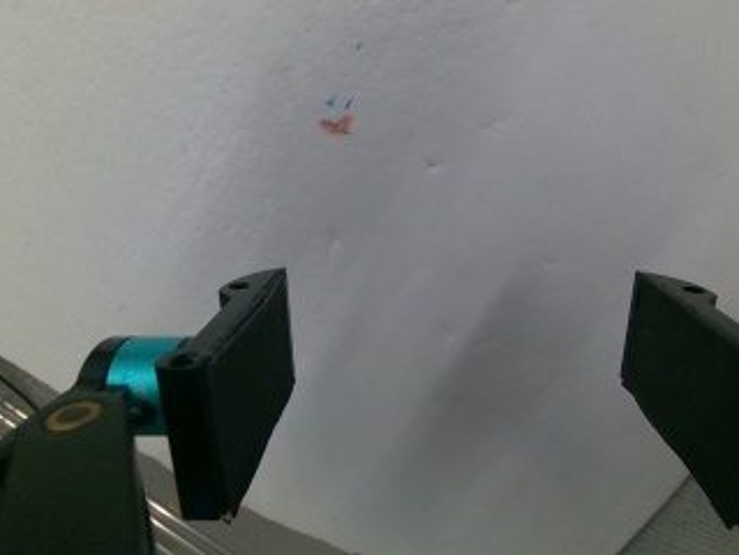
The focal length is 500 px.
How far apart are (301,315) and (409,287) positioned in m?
0.035

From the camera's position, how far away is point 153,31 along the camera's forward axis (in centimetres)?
14.6

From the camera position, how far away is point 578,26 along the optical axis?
0.123 metres

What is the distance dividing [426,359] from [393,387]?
1.4 cm

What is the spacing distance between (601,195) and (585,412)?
6.4cm

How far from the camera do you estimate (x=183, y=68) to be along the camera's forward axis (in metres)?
0.147

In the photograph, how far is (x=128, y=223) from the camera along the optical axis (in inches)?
6.33

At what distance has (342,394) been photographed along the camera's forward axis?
159mm

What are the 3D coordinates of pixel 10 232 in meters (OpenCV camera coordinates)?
(-0.115, -0.014, 0.170)

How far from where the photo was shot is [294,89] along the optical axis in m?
0.142

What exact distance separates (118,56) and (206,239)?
0.057 metres

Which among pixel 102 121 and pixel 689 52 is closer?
pixel 689 52

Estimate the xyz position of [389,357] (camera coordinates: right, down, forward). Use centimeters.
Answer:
(0.6, 2.4, 15.3)

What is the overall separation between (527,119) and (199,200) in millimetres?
98

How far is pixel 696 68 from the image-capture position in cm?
11.9

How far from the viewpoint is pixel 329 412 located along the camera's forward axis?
0.162 metres

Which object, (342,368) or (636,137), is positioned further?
(342,368)

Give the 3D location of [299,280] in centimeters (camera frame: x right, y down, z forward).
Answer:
(-2.1, 0.1, 15.4)

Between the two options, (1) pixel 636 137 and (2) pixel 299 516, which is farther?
(2) pixel 299 516

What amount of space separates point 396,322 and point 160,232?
0.255 feet

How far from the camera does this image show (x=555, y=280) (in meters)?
0.138
